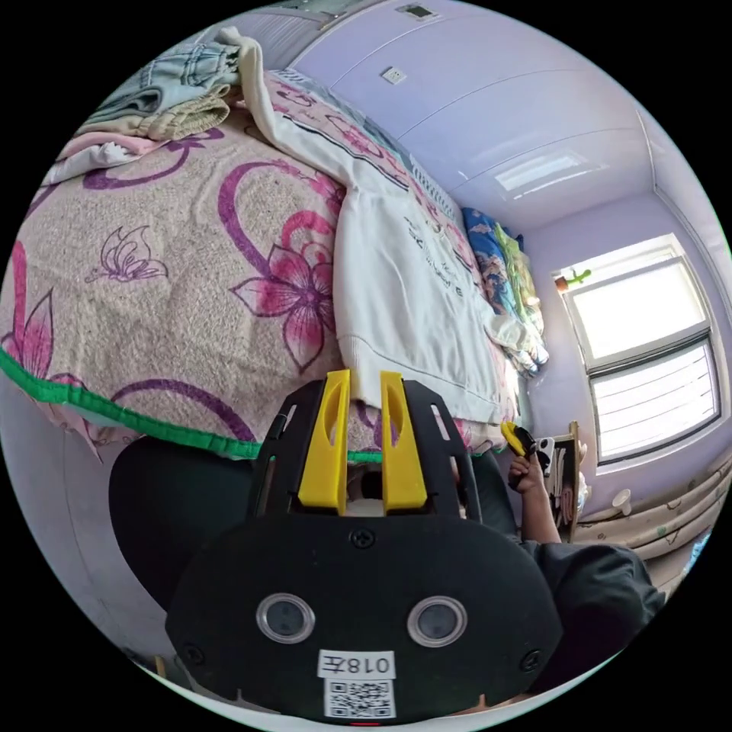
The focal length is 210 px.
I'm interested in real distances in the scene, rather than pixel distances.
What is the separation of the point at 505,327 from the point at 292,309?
0.993m

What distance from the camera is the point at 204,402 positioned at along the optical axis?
0.444ft

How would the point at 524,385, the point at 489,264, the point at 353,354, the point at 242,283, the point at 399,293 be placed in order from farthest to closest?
the point at 524,385 → the point at 489,264 → the point at 399,293 → the point at 353,354 → the point at 242,283

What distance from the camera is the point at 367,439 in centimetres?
26.1

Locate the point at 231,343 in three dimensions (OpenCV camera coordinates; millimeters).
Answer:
(-110, -23, 151)

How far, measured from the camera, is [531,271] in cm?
137.8

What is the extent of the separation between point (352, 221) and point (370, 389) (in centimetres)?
25.2

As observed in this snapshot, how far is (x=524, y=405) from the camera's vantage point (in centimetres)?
117.2

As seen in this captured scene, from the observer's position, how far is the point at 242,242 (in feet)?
0.541

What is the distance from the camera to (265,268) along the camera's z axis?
0.183 meters

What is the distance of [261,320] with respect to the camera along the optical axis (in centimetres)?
17.2

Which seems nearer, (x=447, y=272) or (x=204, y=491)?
(x=204, y=491)

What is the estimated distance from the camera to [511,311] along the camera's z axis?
928 mm

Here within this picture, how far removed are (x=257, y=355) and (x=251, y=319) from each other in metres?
0.033

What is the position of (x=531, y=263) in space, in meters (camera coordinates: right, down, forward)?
(1.409, -0.937, 1.379)

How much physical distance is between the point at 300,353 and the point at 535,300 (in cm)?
157.3

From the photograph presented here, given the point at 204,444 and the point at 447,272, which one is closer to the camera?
the point at 204,444

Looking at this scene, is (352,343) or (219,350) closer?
(219,350)

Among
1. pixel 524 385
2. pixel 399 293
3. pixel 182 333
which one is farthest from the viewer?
pixel 524 385

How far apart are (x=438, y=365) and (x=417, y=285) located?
0.160 m

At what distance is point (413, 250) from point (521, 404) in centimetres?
118.3

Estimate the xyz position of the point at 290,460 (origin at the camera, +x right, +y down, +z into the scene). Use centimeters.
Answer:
(-2.9, 3.2, 7.2)

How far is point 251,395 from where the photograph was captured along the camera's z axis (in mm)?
162
